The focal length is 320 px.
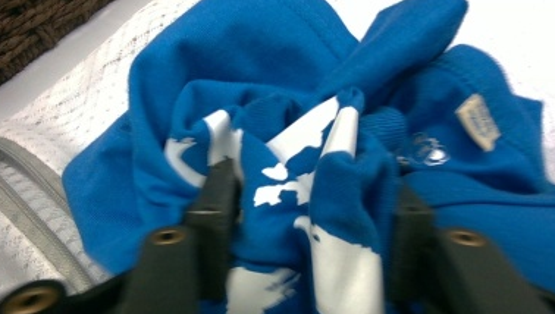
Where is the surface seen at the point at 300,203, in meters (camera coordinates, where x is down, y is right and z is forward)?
(0.012, 0.006, 0.081)

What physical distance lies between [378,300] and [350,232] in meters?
0.015

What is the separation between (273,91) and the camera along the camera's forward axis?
0.331 feet

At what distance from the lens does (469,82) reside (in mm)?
93

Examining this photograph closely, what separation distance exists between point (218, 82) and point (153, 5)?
4.83 inches

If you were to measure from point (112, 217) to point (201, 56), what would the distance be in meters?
0.054

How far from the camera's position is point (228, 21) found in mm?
99

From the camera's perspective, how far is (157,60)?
93 mm

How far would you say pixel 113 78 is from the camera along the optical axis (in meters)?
0.156

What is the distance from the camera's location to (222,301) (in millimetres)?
70

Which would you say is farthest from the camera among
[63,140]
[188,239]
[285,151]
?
[63,140]

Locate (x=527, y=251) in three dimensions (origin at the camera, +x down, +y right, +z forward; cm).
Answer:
(2.3, 6.0, 7.7)

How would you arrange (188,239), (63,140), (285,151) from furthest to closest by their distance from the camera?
(63,140) > (285,151) > (188,239)

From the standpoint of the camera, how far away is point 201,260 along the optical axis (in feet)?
0.227

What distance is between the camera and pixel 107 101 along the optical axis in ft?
0.487

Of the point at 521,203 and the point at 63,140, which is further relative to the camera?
the point at 63,140

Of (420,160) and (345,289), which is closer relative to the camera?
(345,289)

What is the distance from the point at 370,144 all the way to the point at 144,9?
16.3cm

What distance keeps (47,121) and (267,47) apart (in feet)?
0.369

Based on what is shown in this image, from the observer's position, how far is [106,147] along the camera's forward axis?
9.3 centimetres

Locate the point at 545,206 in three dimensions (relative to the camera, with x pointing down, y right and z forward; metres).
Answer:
(0.013, 0.069, 0.083)

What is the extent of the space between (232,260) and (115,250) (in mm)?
33
